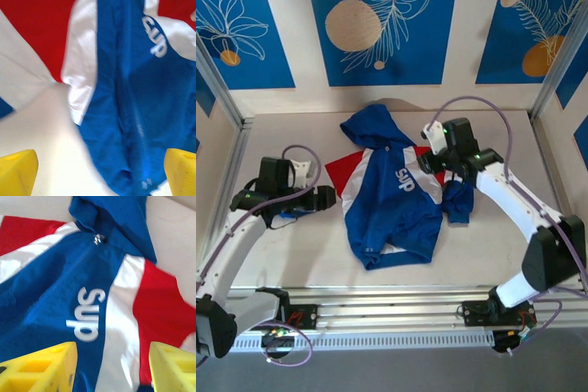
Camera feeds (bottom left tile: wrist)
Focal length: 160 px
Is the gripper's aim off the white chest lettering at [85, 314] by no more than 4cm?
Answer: No.
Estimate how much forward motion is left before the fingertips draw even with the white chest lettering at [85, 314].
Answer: 15.0cm.
